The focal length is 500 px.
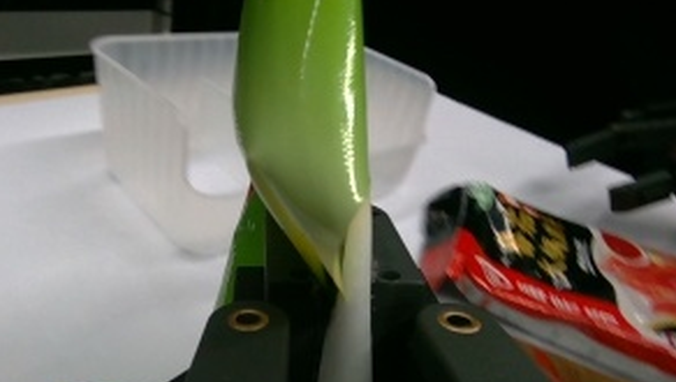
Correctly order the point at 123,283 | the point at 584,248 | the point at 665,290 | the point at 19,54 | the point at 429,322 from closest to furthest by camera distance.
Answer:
1. the point at 429,322
2. the point at 123,283
3. the point at 665,290
4. the point at 584,248
5. the point at 19,54

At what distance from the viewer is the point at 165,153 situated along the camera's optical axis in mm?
269

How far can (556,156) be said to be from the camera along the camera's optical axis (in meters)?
0.604

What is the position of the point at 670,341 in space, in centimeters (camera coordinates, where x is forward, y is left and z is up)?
(30.5, -18.7, -8.6)

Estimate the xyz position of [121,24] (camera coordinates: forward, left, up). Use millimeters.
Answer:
(1738, 776, 599)

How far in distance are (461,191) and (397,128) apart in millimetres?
75

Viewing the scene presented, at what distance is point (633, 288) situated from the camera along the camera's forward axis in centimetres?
34.1

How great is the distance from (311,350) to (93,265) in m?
0.235

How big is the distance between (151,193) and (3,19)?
1.562m

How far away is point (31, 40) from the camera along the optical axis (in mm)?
1537

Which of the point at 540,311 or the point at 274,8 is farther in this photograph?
the point at 540,311

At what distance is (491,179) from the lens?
0.508 m

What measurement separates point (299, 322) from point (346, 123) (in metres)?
0.032

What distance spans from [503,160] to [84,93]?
428 millimetres

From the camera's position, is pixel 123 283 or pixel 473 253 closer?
pixel 123 283

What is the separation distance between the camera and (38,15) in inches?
59.73

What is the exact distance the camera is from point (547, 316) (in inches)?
11.74

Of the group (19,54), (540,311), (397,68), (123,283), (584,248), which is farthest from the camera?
(19,54)

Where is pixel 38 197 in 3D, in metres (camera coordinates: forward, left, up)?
(0.306, 0.195, -0.004)

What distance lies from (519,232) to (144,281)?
25.9cm

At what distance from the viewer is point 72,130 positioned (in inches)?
15.15

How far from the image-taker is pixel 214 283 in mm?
285

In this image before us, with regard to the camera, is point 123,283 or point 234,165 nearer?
point 123,283
